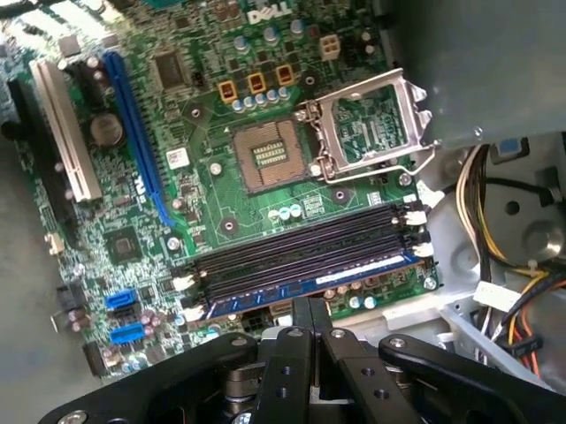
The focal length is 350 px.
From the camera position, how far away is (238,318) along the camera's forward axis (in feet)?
0.771

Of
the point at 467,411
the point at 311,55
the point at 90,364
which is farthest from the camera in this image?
the point at 90,364

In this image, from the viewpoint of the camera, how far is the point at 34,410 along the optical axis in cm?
19.2

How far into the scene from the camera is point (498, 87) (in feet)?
0.447

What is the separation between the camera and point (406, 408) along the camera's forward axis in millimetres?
74

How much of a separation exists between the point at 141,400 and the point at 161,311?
16.5cm

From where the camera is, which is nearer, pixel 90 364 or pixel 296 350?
pixel 296 350

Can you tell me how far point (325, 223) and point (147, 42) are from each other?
0.159 m

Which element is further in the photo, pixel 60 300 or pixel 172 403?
pixel 60 300

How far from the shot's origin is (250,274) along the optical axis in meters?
0.228

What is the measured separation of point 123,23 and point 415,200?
0.211 m

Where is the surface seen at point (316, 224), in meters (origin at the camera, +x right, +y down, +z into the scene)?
(0.021, 0.006, 0.224)

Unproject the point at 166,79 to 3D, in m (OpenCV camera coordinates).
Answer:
(-0.074, -0.086, 0.219)

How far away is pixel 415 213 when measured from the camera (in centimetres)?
21.3

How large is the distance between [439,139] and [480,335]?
0.113m

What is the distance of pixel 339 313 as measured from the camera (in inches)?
9.34

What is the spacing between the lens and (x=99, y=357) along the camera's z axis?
23.9 centimetres

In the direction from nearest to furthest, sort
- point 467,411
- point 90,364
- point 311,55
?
1. point 467,411
2. point 311,55
3. point 90,364

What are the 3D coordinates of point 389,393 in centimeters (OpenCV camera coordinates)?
(2.5, 4.1, 8.0)

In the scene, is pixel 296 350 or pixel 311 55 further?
pixel 311 55

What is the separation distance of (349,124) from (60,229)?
20.2 cm

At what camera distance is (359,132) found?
0.223m

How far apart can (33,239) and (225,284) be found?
12.7 centimetres
